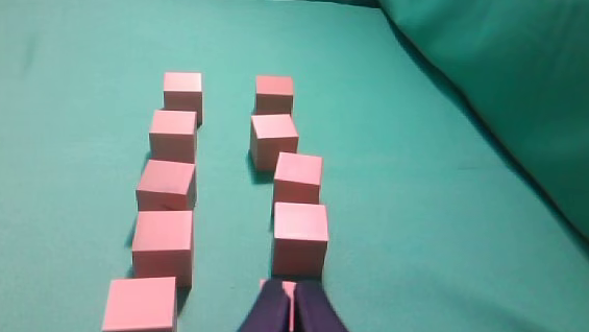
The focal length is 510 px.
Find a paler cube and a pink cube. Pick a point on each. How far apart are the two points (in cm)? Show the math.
Paler cube: at (301, 223), depth ≈ 28.6 cm
Pink cube: at (139, 329), depth ≈ 22.1 cm
Gap across the image ≈ 8.0 cm
Depth gap = 28.6 - 22.1 = 6.5 cm
Straight-line distance = √(gap across the image² + depth gap²) = √(8.0² + 6.5²) = 10.3 cm
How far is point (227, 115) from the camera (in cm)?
41.7
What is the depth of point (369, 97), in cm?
47.0
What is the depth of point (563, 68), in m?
0.353
